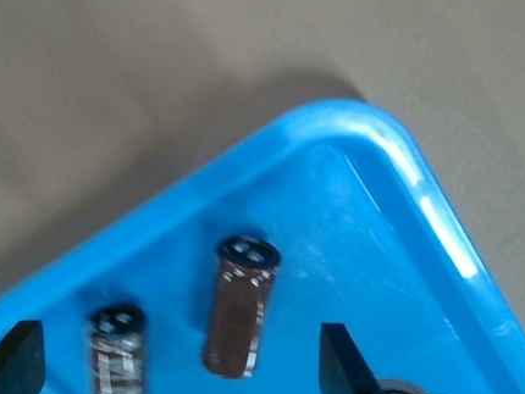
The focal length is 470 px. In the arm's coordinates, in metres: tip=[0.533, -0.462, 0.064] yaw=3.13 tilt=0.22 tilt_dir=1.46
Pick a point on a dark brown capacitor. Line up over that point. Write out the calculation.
Dark brown capacitor: at (249, 261)
Where the gripper would land: (192, 254)
Offset right in the image: about 0.026 m
Offset up in the image: about 0.008 m
Image right, in the arm's axes = (cos(yaw), sin(yaw)) = (cos(3.13), sin(3.13)) = (-1.000, 0.012)
Image up, in the arm's axes = (-sin(yaw), cos(yaw)) = (-0.012, -1.000)
Move = offset right * image right + offset up * image up = 0.026 * (-1.000, 0.012) + 0.008 * (-0.012, -1.000) = (-0.026, -0.008) m
Goal = tip + move = (0.533, -0.462) + (-0.026, -0.008) = (0.507, -0.470) m
Length of the move = sqrt((-0.026)^2 + (-0.008)^2) = 0.027 m
Lined up before the move (within 0.02 m)? 0.027 >= 0.02, so no
